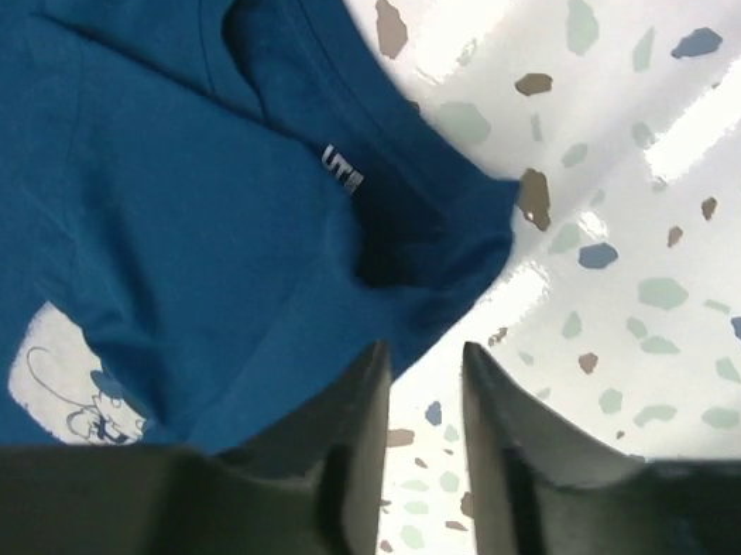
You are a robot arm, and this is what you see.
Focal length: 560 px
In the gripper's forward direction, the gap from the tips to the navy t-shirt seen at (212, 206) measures twelve centimetres.
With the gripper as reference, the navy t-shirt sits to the left.
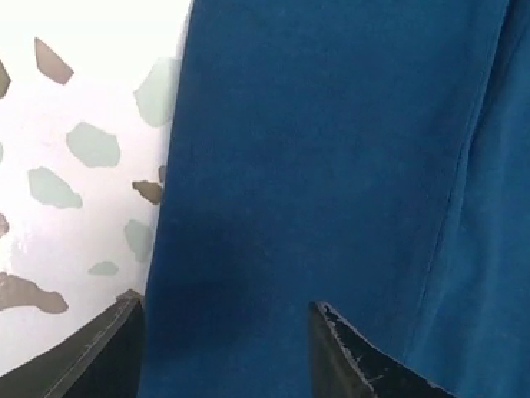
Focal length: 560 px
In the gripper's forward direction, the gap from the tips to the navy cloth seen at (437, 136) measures six centimetres.
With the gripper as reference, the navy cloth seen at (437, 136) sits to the right.
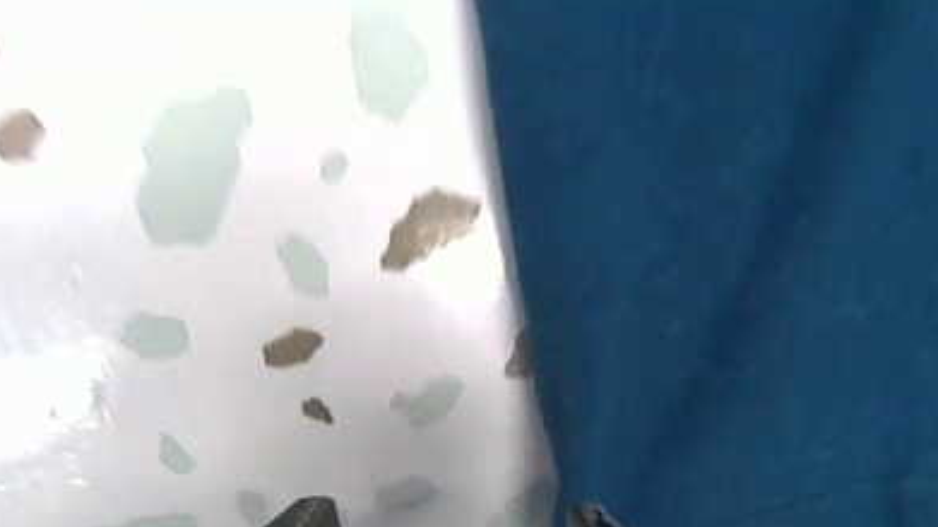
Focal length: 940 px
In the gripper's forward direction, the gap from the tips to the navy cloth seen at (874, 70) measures seven centimetres.
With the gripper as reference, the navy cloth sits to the right.
